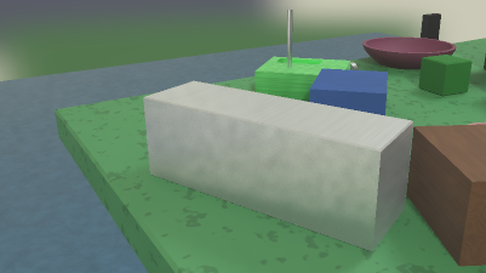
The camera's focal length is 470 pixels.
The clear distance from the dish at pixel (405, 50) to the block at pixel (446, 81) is 4.7 cm.
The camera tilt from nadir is 69 deg.
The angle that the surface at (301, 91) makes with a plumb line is 0 deg.
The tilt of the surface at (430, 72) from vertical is 0 deg.
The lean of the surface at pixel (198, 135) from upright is 0 deg.
